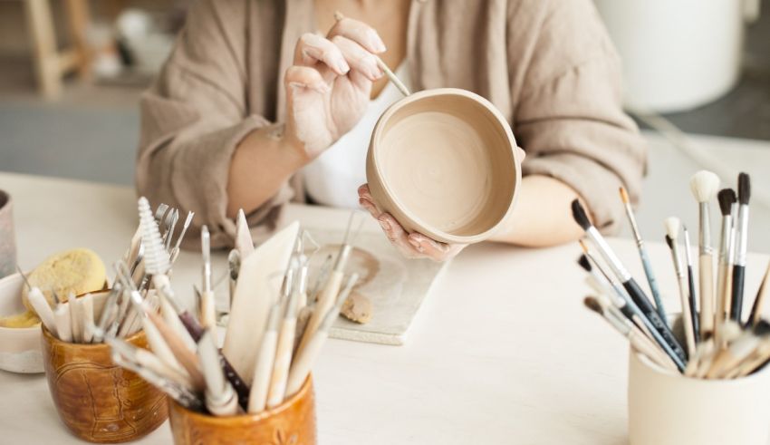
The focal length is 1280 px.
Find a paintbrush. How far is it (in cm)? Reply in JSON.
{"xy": [706, 252], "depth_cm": 94.8}
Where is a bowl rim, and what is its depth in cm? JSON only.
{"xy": [411, 215], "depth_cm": 107.5}
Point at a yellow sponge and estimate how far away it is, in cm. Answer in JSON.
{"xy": [67, 275], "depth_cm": 114.7}
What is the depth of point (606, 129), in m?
1.370
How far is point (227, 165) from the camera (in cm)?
133.6
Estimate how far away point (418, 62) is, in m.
1.455
